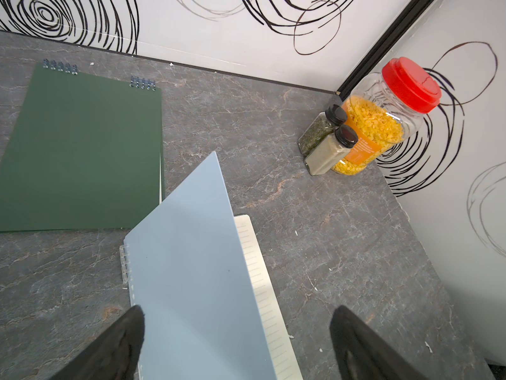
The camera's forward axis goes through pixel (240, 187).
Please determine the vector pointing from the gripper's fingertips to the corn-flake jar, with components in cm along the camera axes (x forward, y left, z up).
(27.1, -26.3, 20.2)
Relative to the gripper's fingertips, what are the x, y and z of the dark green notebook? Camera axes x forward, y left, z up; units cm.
(19.8, 22.0, 7.1)
